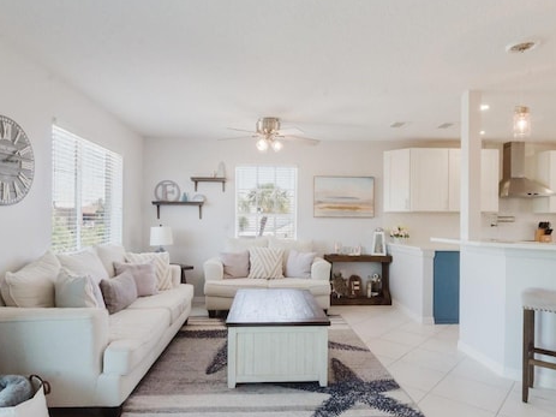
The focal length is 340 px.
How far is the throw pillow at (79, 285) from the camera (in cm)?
235.9
